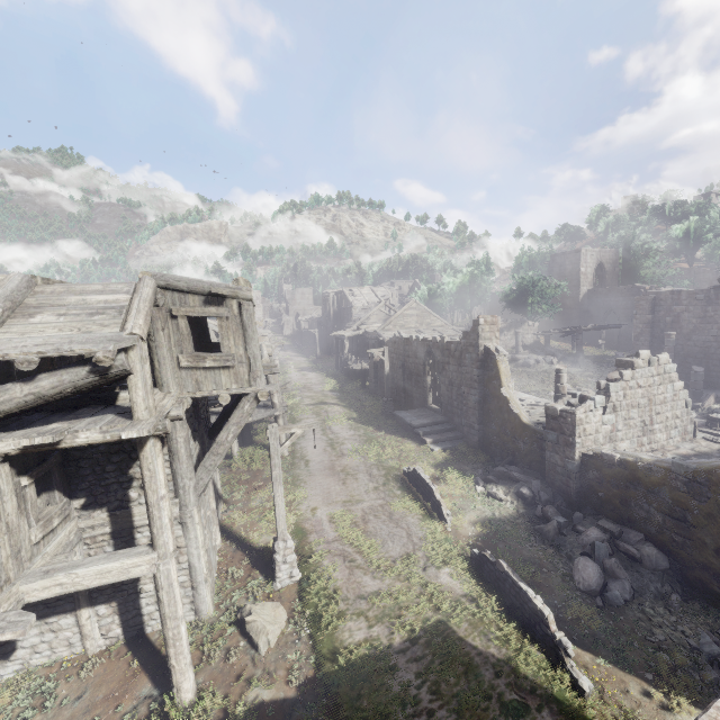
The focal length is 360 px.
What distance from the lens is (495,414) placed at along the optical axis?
17.4 meters

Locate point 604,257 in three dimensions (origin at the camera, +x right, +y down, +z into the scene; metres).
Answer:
(27.85, -11.71, 40.97)

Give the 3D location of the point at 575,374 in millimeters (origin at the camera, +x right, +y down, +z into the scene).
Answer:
(17345, 1132, 28984)

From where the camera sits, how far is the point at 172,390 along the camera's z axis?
9.09 metres

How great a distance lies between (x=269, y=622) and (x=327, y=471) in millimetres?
7788

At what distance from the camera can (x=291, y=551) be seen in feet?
35.6

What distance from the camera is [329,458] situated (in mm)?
18125

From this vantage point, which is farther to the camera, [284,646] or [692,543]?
[692,543]

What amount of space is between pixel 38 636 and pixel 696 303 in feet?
124

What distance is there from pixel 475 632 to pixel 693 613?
19.7 ft

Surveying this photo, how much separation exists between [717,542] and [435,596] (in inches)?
300

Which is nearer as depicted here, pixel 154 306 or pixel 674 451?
pixel 154 306

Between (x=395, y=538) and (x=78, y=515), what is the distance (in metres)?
9.05

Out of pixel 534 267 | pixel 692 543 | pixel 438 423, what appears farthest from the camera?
pixel 534 267

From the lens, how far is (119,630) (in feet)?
30.4

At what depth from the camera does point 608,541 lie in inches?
442

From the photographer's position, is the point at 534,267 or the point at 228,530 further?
the point at 534,267

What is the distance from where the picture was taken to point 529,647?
8.64m

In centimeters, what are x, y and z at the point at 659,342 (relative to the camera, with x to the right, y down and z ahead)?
(2344, -136, 2814)

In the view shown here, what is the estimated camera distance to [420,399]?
2491cm

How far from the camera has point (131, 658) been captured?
29.3ft

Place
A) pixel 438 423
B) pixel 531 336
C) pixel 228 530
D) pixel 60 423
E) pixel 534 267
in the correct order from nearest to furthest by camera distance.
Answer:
pixel 60 423 < pixel 228 530 < pixel 438 423 < pixel 531 336 < pixel 534 267

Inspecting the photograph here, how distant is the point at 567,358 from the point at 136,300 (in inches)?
1341
